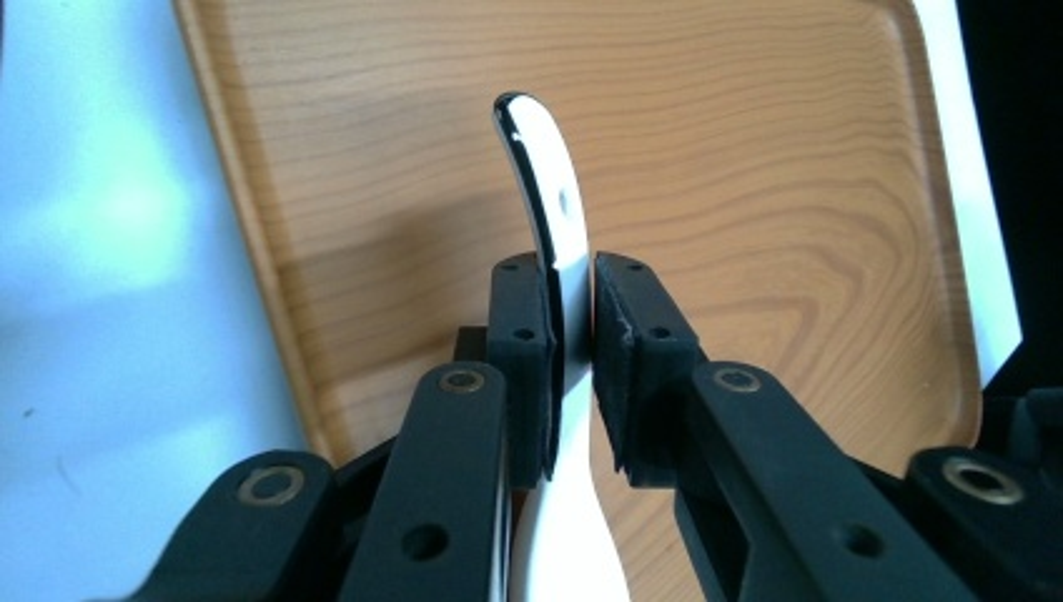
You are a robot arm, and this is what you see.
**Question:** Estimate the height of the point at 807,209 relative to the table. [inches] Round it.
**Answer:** It's 0 inches up.

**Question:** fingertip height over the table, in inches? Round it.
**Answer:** I'd estimate 1 inch.

